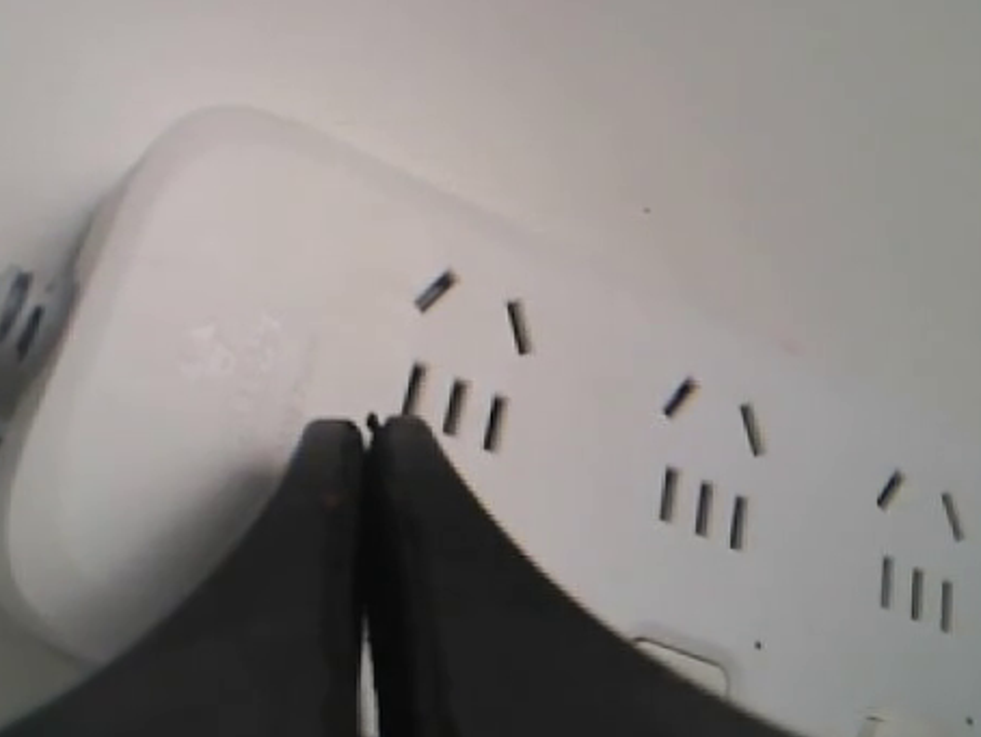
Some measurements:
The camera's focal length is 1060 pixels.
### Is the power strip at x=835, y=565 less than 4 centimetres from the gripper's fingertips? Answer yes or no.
No.

